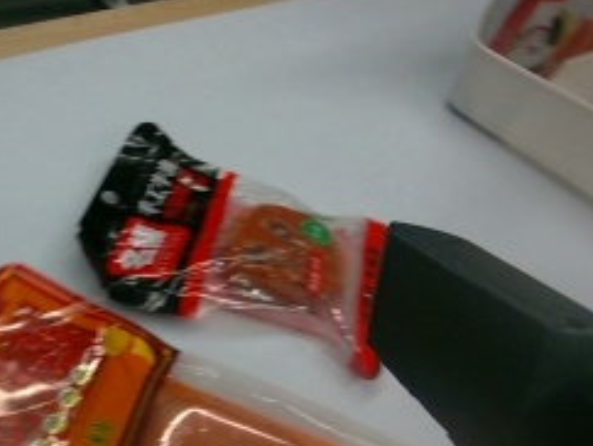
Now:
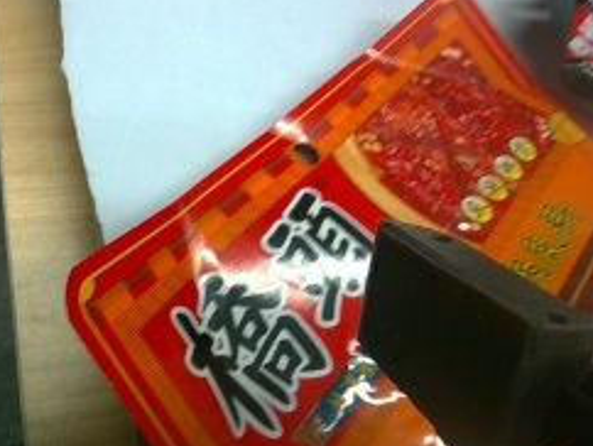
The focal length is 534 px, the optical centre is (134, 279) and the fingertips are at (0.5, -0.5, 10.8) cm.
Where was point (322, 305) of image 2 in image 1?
out of view
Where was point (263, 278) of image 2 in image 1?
out of view
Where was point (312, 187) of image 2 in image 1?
out of view
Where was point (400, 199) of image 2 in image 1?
out of view
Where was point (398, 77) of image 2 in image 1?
out of view
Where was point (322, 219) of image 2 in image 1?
out of view
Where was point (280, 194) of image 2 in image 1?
out of view
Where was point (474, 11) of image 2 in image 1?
[31, 275]
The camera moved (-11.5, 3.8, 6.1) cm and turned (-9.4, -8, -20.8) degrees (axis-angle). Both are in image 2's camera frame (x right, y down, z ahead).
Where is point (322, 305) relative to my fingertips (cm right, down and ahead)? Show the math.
Match in image 1: out of view, so can't triangulate
Depth by eye ≈ 12.3 cm
Right of the camera = (x − centre x) × depth / focal length = (322 − 134) × 12.3 / 534 = 4.3 cm
Down from the camera = (y − centre y) × depth / focal length = (305 − 279) × 12.3 / 534 = 0.6 cm
Offset = (right, down, depth) − fingertips = (4.3, 0.6, 12.3) − (0.5, -0.5, 10.8) = (3.8, 1.1, 1.5) cm
Is that point where the fingertips would close? maybe
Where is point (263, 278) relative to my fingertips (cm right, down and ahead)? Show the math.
Match in image 1: out of view, so can't triangulate
Depth by eye ≈ 12.2 cm
Right of the camera = (x − centre x) × depth / focal length = (263 − 134) × 12.2 / 534 = 2.9 cm
Down from the camera = (y − centre y) × depth / focal length = (278 − 279) × 12.2 / 534 = 0.0 cm
Offset = (right, down, depth) − fingertips = (2.9, 0.0, 12.2) − (0.5, -0.5, 10.8) = (2.4, 0.5, 1.4) cm
Is that point where the fingertips would close? maybe
